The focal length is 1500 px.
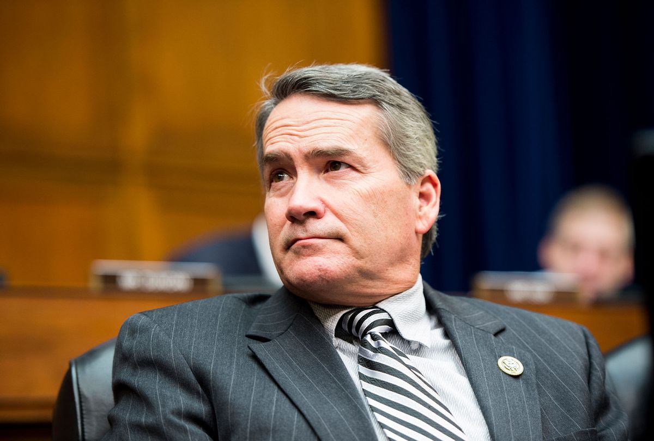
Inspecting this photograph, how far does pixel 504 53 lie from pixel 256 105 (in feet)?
22.7

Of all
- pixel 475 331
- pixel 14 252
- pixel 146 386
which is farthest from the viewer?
pixel 14 252

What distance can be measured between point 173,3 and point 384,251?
5856 millimetres

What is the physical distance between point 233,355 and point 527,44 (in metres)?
8.08

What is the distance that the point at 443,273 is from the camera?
10.1 metres

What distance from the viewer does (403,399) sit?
299 centimetres

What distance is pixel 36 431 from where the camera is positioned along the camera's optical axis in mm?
4203

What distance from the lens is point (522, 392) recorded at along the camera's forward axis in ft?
10.3

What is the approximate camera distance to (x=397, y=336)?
3326 millimetres

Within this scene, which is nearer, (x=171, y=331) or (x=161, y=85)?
(x=171, y=331)

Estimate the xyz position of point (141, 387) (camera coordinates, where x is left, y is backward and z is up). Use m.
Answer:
(0.35, -2.83, -0.32)

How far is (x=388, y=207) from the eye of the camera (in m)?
3.36

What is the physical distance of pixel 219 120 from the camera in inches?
363

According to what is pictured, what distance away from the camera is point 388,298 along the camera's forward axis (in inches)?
134

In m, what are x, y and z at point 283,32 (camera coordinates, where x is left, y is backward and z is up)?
(0.28, -9.63, 1.21)

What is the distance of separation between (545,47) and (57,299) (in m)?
7.24

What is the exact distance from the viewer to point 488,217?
10.3 metres

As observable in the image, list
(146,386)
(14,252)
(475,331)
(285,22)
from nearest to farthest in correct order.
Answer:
1. (146,386)
2. (475,331)
3. (14,252)
4. (285,22)

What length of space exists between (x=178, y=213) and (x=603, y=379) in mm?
5616

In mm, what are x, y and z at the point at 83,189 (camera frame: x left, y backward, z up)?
(1367, -8406, 176)

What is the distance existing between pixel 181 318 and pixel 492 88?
7.55 m

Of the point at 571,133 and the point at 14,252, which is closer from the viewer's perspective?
the point at 14,252
